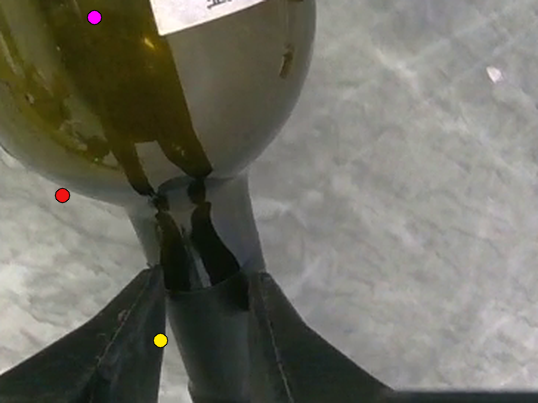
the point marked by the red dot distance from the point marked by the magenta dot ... 8.3 cm.
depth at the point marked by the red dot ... 17.2 cm.
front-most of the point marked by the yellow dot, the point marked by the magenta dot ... The point marked by the magenta dot.
